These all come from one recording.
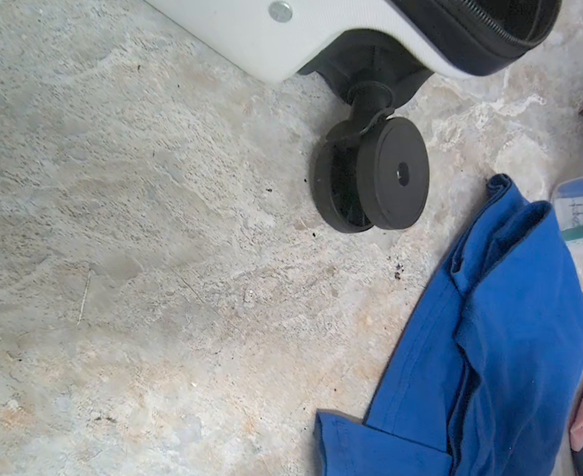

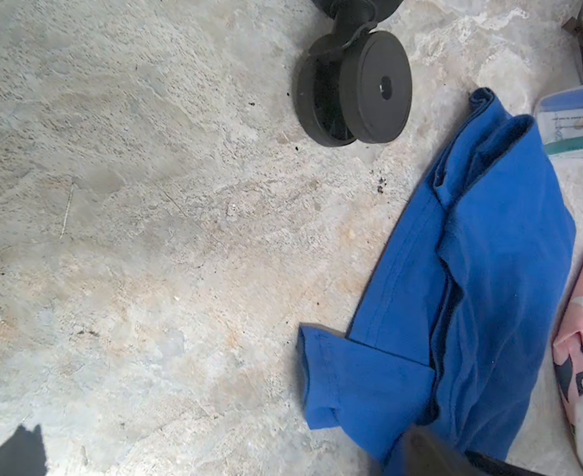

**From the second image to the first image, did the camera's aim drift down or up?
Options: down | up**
up

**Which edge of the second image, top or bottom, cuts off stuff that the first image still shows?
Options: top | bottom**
top

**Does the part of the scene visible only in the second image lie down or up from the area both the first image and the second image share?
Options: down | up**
down

